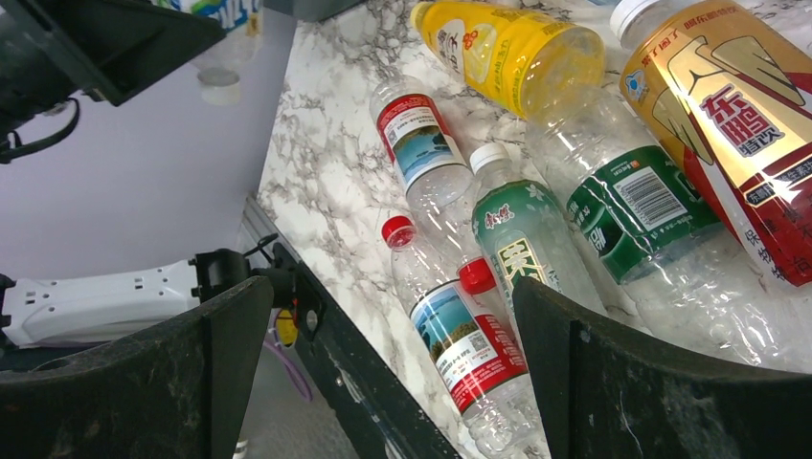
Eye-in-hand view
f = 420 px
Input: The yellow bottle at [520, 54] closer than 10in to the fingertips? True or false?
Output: True
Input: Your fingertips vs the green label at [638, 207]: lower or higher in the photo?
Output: Lower
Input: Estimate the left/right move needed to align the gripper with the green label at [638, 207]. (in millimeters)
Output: Right: 128mm
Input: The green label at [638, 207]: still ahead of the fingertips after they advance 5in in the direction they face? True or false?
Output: False
